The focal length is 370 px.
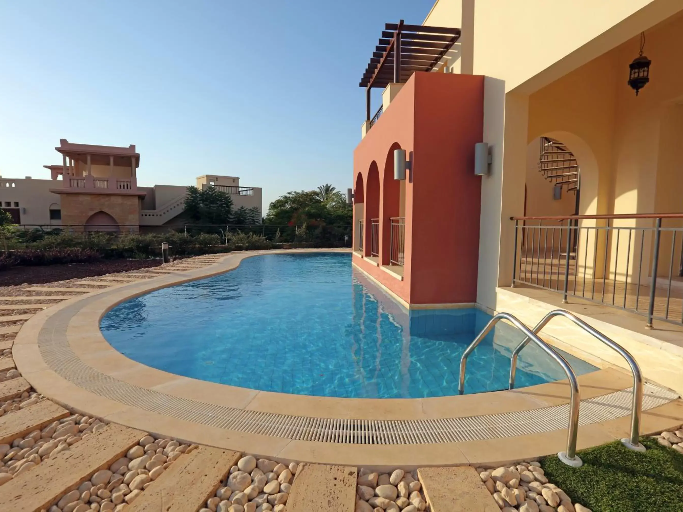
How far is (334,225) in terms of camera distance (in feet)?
78.6

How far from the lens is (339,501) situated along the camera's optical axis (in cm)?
212

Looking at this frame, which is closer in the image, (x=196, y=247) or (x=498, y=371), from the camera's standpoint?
(x=498, y=371)

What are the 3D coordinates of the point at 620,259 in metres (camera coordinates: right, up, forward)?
(5.30, -0.08, 7.11)

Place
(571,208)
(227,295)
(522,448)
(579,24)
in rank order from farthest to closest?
1. (571,208)
2. (227,295)
3. (579,24)
4. (522,448)

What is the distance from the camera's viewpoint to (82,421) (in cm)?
300

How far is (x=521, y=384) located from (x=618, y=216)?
2.29 meters

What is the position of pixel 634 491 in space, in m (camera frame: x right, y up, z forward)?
(1.70, -1.37, 2.17)

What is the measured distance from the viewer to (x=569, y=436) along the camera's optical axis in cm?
241

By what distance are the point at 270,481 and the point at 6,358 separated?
416 centimetres

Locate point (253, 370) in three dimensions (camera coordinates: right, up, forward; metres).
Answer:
(-1.19, -1.55, 4.93)

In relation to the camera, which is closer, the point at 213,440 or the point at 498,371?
the point at 213,440

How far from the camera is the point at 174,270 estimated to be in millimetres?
12207

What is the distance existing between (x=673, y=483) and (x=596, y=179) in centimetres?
687

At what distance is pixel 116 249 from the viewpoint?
604 inches

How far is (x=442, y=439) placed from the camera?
2.77 meters

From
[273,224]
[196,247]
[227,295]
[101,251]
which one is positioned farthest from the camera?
[273,224]

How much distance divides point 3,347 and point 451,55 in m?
11.4

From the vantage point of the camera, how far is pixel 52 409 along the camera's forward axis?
3.17m

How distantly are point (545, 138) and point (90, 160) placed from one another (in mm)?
29696

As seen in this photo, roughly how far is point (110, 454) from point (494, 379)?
417 centimetres

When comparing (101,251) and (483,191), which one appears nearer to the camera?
(483,191)

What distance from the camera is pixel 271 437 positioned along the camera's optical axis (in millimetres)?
2775
